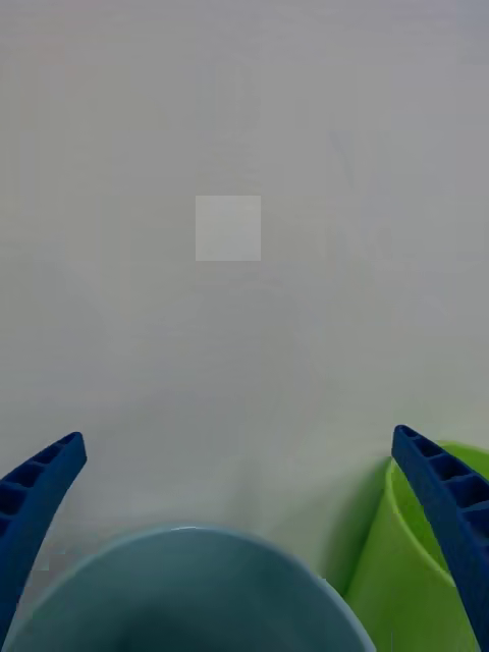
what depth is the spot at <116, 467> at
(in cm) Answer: 21.0 cm
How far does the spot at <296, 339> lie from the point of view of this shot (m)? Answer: 0.227 m
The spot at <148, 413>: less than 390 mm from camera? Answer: yep
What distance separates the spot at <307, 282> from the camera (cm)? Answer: 21.6 cm
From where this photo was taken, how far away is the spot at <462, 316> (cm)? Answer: 28.0 cm
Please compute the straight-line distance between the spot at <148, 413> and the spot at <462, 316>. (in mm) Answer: 222 mm
